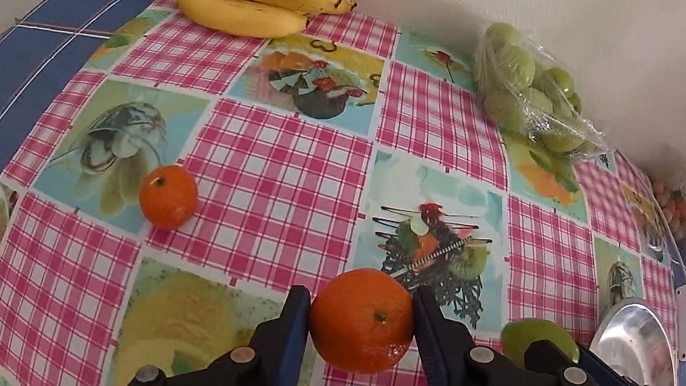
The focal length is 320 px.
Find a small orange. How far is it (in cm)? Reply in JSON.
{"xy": [360, 314], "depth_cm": 10.1}
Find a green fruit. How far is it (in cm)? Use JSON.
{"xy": [518, 333], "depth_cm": 15.6}
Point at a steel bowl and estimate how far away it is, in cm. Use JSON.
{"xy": [620, 341], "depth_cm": 22.3}
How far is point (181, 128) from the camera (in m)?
0.201
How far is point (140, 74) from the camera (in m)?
0.212
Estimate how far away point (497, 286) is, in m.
0.216
